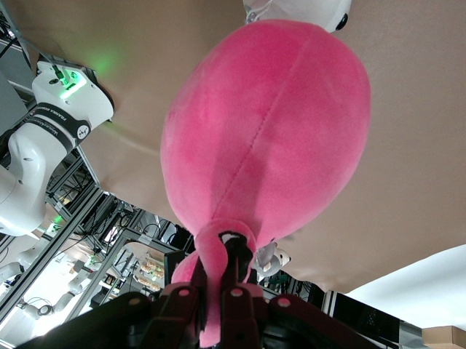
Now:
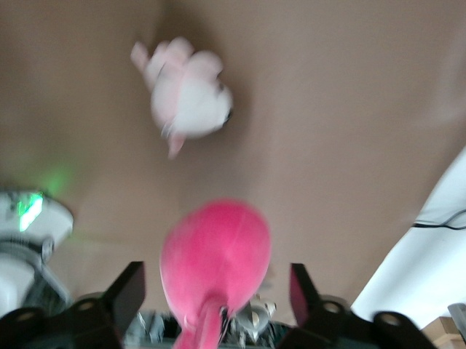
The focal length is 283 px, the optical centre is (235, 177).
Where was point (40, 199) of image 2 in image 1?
[84, 80]
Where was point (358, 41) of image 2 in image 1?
out of view
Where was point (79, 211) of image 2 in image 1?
[120, 103]
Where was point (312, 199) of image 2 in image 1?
[378, 169]
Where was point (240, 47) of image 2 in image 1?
out of view
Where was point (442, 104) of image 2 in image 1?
out of view
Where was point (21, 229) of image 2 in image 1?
[61, 105]
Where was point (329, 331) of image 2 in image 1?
on the gripper
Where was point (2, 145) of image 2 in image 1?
[52, 2]
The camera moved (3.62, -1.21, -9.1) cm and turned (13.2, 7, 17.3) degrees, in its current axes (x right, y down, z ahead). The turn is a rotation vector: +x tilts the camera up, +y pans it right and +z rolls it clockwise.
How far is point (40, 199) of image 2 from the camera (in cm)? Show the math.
Match in image 1: (84, 80)
Lens distortion: small
With the camera's turn undone = (84, 80) rotated by (-13.2, -7, -17.3) degrees = (29, 199)
Disparity in x = 29 − 40 = -11 px
Pixels from centre = 29 − 235 = -206 px
Depth = (focal length × move right − pixels from centre × move ahead) ÷ disparity = (283 × 3.62 − (-206) × (-9.1)) ÷ (-11) = (1024.46 − 1874.6) ÷ (-11) = -850.14 ÷ (-11) = 77.3 cm
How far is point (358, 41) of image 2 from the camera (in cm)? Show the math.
Match in image 1: out of view, so can't triangulate
Depth by eye ≈ 43.8 cm
